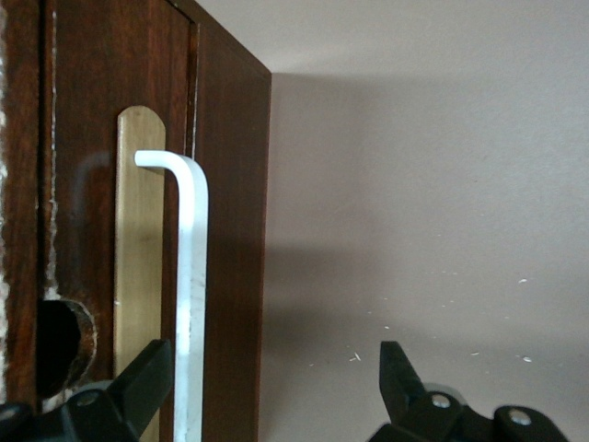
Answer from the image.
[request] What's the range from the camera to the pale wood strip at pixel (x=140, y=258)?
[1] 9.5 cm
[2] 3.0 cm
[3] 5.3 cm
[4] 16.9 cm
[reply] 4
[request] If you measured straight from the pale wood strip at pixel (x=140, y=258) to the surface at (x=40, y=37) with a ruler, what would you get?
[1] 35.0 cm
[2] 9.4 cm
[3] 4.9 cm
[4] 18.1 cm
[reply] 2
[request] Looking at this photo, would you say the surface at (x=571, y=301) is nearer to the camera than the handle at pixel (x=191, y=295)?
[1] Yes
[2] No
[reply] 2
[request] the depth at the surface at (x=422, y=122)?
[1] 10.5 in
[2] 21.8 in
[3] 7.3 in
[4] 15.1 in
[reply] 1
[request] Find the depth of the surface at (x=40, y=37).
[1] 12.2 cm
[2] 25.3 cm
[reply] 1
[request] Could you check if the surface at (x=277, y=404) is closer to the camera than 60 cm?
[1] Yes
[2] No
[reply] 1
